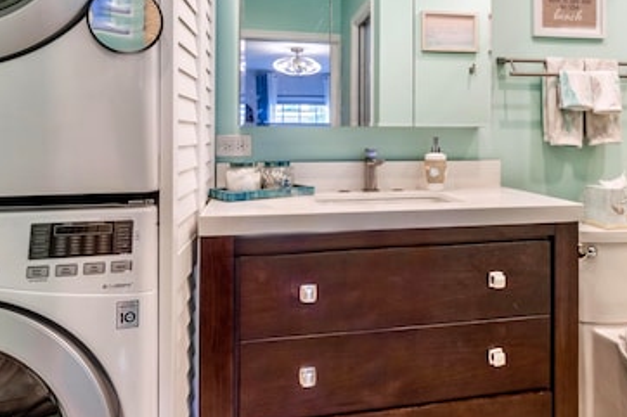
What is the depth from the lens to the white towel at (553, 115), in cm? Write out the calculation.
Edges: (562, 58), (563, 146)
Real size parallel to the image plane ≈ 36.6 cm
Size in pixels = √((563 - 562)² + (146 - 58)²) = 88 px
Focal length ≈ 490 px
Distance from the camera = focal length × real size / size in pixels = 490 × 36.6 / 88 = 203.8 cm
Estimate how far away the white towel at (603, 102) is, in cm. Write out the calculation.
Edges: (602, 59), (603, 144)
Real size parallel to the image plane ≈ 35.5 cm
Size in pixels = √((603 - 602)² + (144 - 59)²) = 85 px
Distance from the camera = focal length × real size / size in pixels = 490 × 35.5 / 85 = 204.6 cm
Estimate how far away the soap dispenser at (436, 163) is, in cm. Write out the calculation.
Edges: (435, 136), (435, 190)
Real size parallel to the image plane ≈ 20.3 cm
Size in pixels = 190 - 136 = 54 px
Distance from the camera = focal length × real size / size in pixels = 490 × 20.3 / 54 = 184.2 cm
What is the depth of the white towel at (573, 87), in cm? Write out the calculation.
Edges: (575, 69), (575, 110)
Real size parallel to the image plane ≈ 16.9 cm
Size in pixels = 110 - 69 = 41 px
Distance from the camera = focal length × real size / size in pixels = 490 × 16.9 / 41 = 202.0 cm
